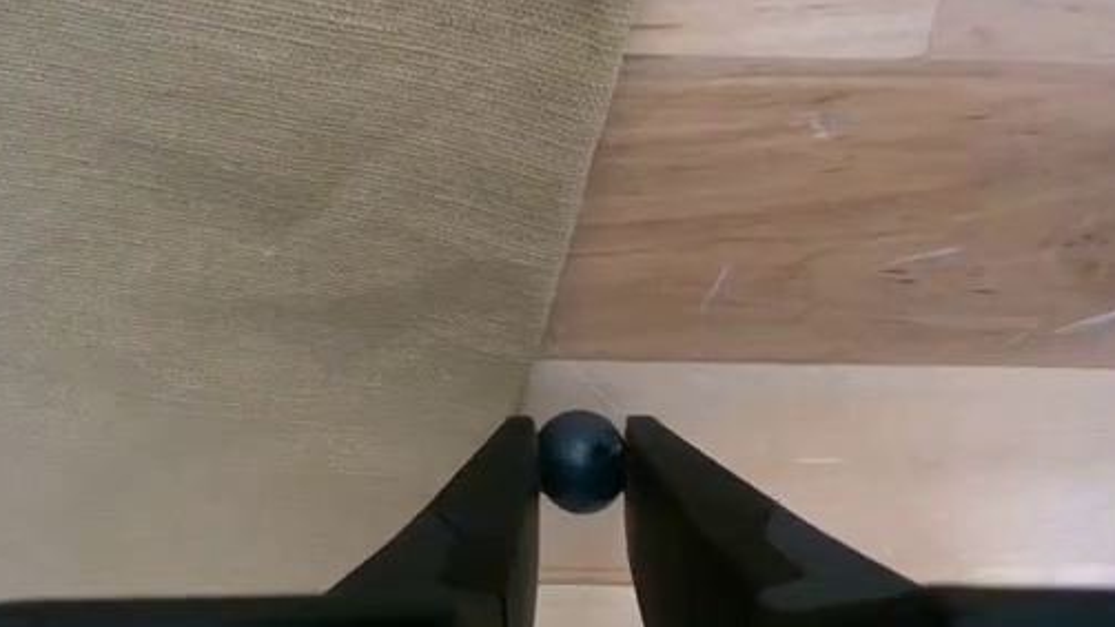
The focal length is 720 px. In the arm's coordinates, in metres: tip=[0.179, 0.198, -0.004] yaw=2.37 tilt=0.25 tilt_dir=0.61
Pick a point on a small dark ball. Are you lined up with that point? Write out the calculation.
Small dark ball: pixel (581, 444)
Going straight down, the gripper lands at: (588, 447)
Gap right in the image ≈ -0.001 m
Gap up in the image ≈ 0.006 m
Image right, in the arm's axes = (cos(yaw), sin(yaw)) = (cos(2.37), sin(2.37)) = (-0.717, 0.697)
Image up, in the arm's axes = (-sin(yaw), cos(yaw)) = (-0.697, -0.717)
Move = gap right · image right + gap up · image up = -0.001 · (-0.717, 0.697) + 0.006 · (-0.697, -0.717) = (-0.003, -0.005) m
Goal = tip + move = (0.179, 0.198) + (-0.003, -0.005) = (0.176, 0.193) m
Distance to move = √((-0.003)² + (-0.005)²) = 0.006 m
Lined up (within 0.02 m)? 0.006 < 0.02, so yes
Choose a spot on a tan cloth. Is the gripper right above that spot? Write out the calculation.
Tan cloth: pixel (198, 147)
Going straight down, the gripper lands at: (588, 447)
Gap right in the image ≈ -0.051 m
Gap up in the image ≈ 0.045 m
Image right, in the arm's axes = (cos(yaw), sin(yaw)) = (cos(2.37), sin(2.37)) = (-0.717, 0.697)
Image up, in the arm's axes = (-sin(yaw), cos(yaw)) = (-0.697, -0.717)
Move = gap right · image right + gap up · image up = -0.051 · (-0.717, 0.697) + 0.045 · (-0.697, -0.717) = (0.005, -0.068) m
Goal = tip + move = (0.179, 0.198) + (0.005, -0.068) = (0.184, 0.130) m
Distance to move = √(0.005² + (-0.068)²) = 0.068 m
Lined up (within 0.02 m)? 0.068 ≥ 0.02, so no
